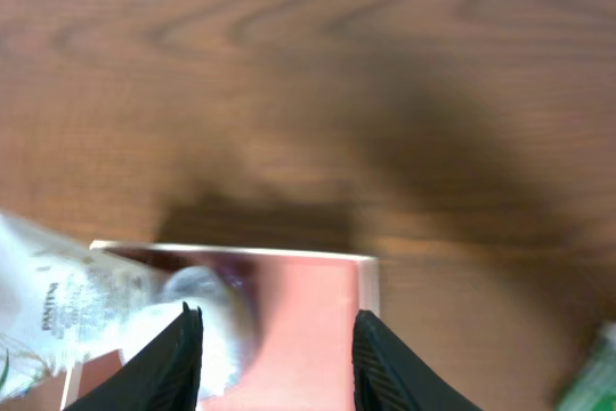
The way the green packet must go, vertically in the frame, to land at the white tube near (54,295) is up.
Looking at the green packet, you'd find the gripper off to the left in this shot.
Relative to the white tube, the gripper is on the right.
versus the white tube, the green packet in camera depth: farther
